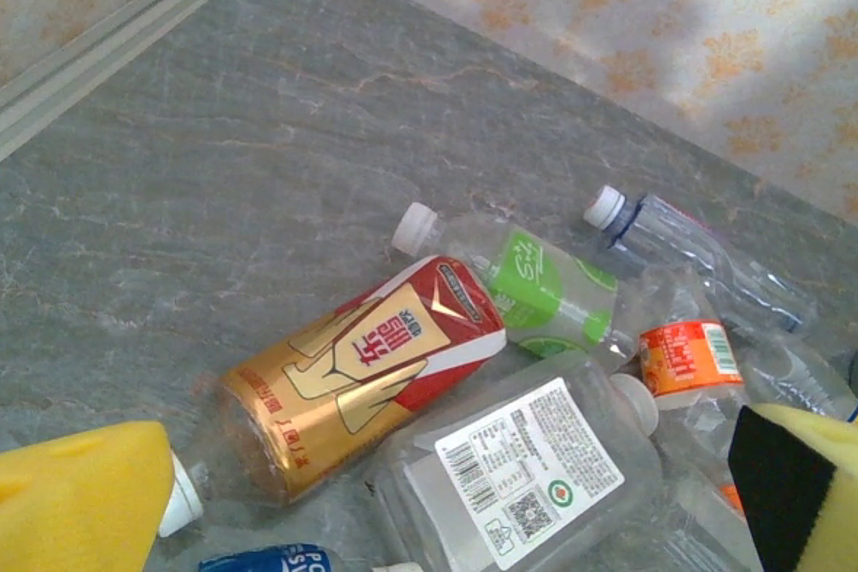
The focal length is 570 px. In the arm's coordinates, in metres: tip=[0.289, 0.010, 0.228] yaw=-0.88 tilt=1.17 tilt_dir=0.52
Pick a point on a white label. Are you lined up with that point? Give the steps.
White label: at (528, 466)
Where the gripper would land if lowered straight down: below the image
Gap right in the image ≈ 0.104 m
Gap up in the image ≈ 0.053 m
Image right, in the arm's axes = (cos(yaw), sin(yaw)) = (cos(-0.88), sin(-0.88)) = (0.637, -0.771)
Image up, in the arm's axes = (-sin(yaw), cos(yaw)) = (0.771, 0.637)
Move = gap right × image right + gap up × image up = 0.104 × (0.637, -0.771) + 0.053 × (0.771, 0.637) = (0.107, -0.046) m
Goal = tip + move = (0.289, 0.010) + (0.107, -0.046) = (0.396, -0.036) m
Length of the move = √(0.107² + (-0.046)²) = 0.116 m
Lined up (within 0.02 m)? 0.116 ≥ 0.02, so no
